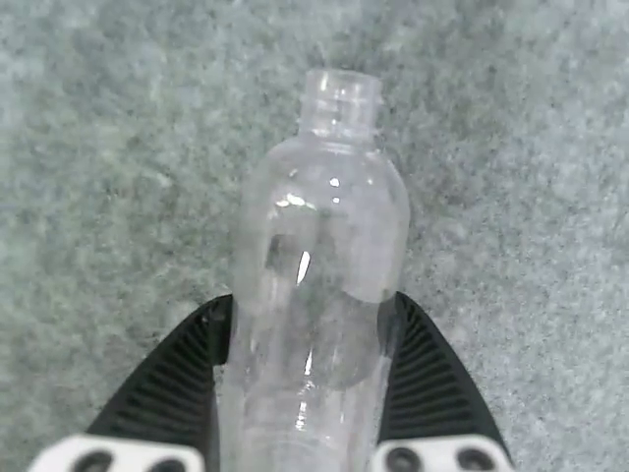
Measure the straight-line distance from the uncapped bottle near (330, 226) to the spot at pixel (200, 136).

About 4.3 cm, straight-line.

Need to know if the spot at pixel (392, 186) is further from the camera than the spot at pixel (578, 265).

No

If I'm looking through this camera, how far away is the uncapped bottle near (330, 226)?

12.1 cm or so.

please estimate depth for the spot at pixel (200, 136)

The depth is 11.9 cm.

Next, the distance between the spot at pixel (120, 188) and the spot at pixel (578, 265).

Estimated: 15.0 cm.

